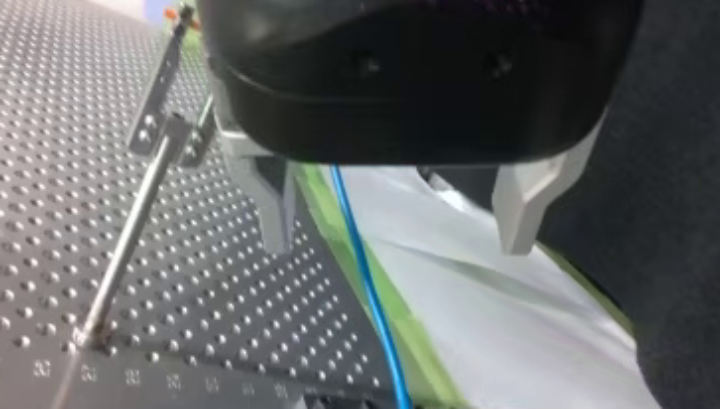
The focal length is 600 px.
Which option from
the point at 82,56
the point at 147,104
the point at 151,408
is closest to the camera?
the point at 147,104

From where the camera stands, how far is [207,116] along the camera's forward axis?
253mm

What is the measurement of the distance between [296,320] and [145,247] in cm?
10.7

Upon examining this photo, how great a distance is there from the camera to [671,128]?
2.492ft

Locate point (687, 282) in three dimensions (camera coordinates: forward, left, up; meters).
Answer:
(0.658, -0.354, -0.085)

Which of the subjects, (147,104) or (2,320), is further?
(2,320)

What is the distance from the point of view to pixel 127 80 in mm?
614

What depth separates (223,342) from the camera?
0.338 m

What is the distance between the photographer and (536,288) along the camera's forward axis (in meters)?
0.701

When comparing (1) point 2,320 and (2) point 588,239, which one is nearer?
(1) point 2,320

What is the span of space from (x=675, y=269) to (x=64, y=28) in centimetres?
73.2

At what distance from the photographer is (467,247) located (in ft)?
2.294

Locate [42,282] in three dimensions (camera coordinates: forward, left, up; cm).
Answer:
(31.0, 16.4, -4.0)

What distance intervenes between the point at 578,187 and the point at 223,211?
560mm

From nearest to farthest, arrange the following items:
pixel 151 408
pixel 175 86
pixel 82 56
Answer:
pixel 151 408 < pixel 82 56 < pixel 175 86

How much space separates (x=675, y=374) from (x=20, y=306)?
57.6 centimetres

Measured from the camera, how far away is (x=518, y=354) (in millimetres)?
522

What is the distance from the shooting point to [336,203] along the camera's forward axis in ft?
1.975

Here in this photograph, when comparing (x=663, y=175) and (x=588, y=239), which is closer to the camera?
(x=663, y=175)

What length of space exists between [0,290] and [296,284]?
0.633 ft

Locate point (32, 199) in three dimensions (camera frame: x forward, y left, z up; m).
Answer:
(0.366, 0.199, 0.003)

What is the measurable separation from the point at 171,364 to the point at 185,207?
6.69 inches

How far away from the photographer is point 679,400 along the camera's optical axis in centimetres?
58.0
